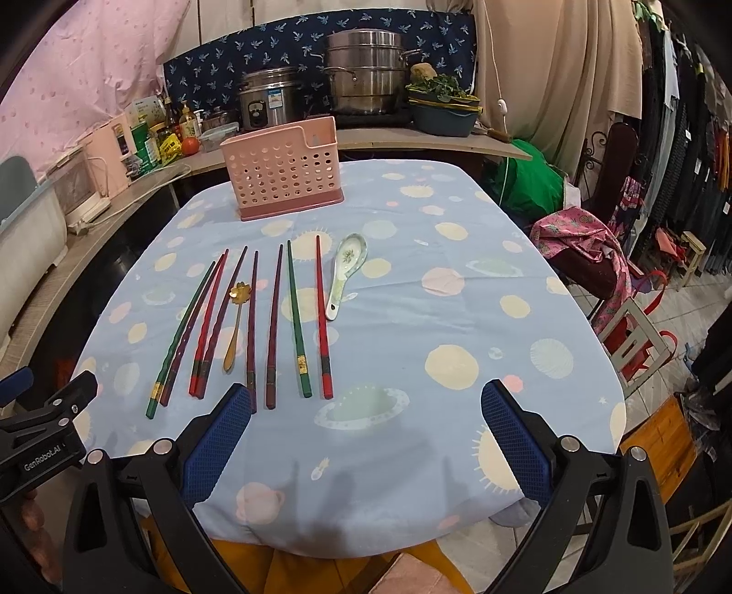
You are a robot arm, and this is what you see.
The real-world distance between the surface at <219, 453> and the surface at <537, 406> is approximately 232 mm.
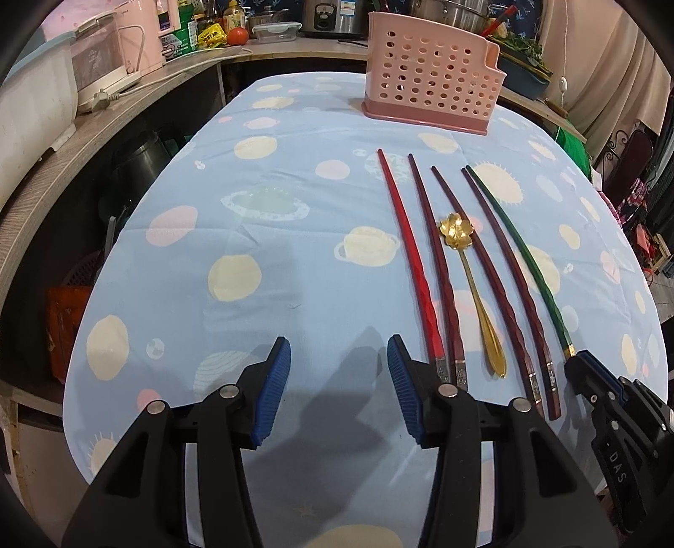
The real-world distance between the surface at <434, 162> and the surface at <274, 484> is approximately 282 mm.
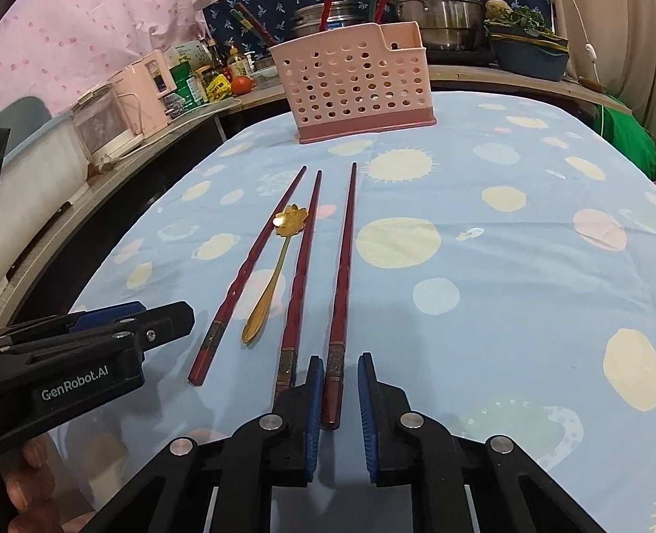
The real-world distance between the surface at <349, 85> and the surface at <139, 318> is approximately 329 mm.
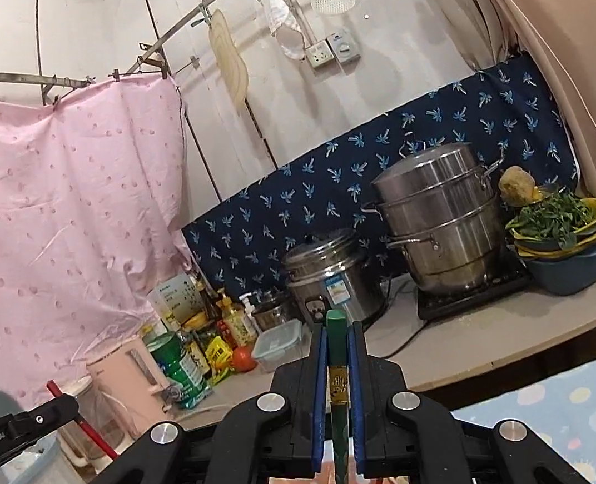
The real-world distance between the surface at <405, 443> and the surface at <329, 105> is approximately 1232 mm.
